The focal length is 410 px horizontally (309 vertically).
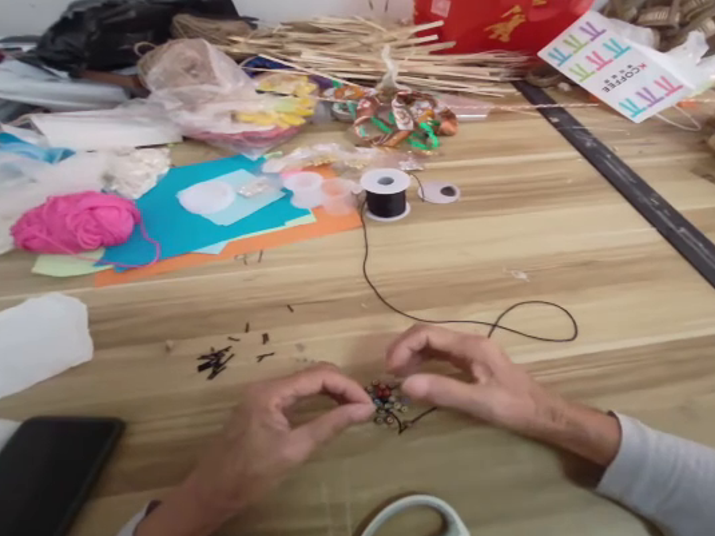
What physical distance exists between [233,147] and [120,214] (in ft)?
0.659

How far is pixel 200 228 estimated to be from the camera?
544mm

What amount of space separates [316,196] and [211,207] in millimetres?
137

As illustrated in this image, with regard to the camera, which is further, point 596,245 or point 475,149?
point 475,149

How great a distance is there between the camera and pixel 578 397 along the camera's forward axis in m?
0.359

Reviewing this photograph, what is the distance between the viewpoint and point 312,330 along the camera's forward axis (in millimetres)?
436

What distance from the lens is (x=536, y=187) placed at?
0.541 m

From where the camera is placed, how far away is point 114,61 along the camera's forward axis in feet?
2.241

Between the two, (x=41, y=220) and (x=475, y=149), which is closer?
(x=41, y=220)

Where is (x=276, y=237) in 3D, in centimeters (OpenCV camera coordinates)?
(-9.6, -5.2, 52.3)

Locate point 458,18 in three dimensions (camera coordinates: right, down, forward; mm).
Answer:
(177, -595, 632)

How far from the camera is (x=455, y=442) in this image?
1.183ft

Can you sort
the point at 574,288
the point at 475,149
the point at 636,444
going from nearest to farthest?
the point at 636,444
the point at 574,288
the point at 475,149

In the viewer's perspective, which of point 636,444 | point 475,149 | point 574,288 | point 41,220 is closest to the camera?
point 636,444

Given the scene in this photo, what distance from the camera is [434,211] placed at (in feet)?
1.730

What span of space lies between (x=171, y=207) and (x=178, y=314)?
20.6 centimetres

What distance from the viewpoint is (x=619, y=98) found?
63.4 centimetres

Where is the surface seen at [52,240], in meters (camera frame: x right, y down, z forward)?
(-0.327, -0.045, 0.507)

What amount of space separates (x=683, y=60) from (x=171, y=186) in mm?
948

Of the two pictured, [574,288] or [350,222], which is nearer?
[574,288]

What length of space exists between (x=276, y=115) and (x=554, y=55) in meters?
0.556

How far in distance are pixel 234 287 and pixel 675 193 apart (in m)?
0.587

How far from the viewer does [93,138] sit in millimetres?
614
